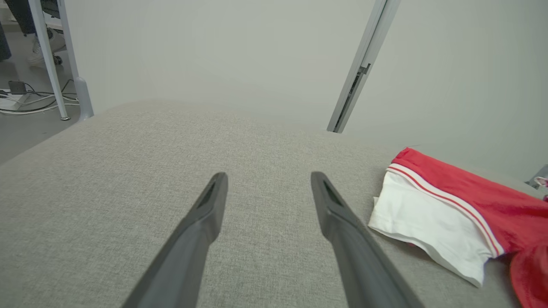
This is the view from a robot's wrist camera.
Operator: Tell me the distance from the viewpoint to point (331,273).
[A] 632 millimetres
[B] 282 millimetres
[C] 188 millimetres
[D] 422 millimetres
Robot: C
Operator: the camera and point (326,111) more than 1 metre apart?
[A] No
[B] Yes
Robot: A
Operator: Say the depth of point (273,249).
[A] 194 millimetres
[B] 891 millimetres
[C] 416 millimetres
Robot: A
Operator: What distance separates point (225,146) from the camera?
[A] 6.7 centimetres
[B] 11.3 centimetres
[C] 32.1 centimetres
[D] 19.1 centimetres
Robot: C
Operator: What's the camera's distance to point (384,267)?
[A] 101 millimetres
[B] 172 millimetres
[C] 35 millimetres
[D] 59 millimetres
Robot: D
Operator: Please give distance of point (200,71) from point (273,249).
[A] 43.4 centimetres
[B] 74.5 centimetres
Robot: B
